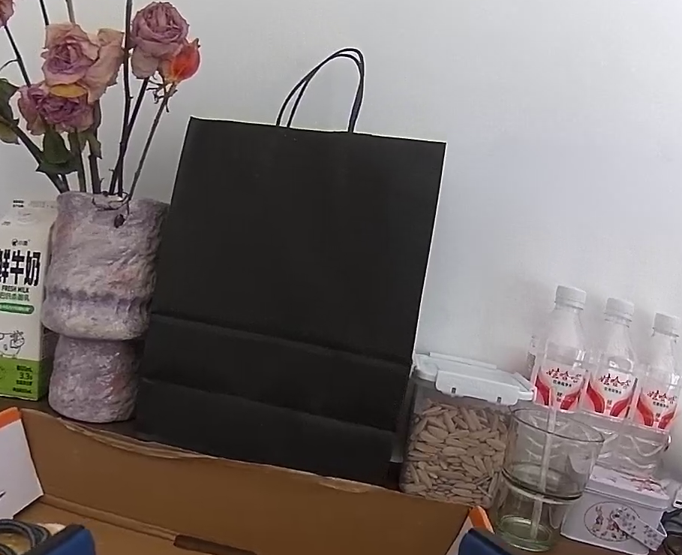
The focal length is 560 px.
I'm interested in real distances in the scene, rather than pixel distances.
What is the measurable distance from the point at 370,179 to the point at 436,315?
178 millimetres

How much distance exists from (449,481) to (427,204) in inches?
9.89

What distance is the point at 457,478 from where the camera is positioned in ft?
1.602

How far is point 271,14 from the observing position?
0.615 meters

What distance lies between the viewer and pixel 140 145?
1.927 feet

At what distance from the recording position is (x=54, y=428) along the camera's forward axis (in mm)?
342

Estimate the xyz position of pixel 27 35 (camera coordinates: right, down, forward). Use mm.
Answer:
(-422, -372, 655)

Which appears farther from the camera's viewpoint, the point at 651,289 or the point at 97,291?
the point at 651,289

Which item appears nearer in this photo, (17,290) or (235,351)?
(235,351)

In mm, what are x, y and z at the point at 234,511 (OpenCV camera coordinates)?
(-68, 150, 334)

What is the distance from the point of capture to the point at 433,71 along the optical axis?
595 mm

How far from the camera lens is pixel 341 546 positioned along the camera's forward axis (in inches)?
12.97

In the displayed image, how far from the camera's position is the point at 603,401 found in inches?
20.63

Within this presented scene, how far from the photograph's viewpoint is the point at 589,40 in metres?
0.572

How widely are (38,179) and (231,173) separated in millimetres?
319

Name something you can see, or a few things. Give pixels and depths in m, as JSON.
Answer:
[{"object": "cardboard box", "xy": [247, 496], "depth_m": 0.333}]

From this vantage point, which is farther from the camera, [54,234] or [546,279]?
[546,279]

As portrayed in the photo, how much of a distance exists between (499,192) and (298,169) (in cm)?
22.2
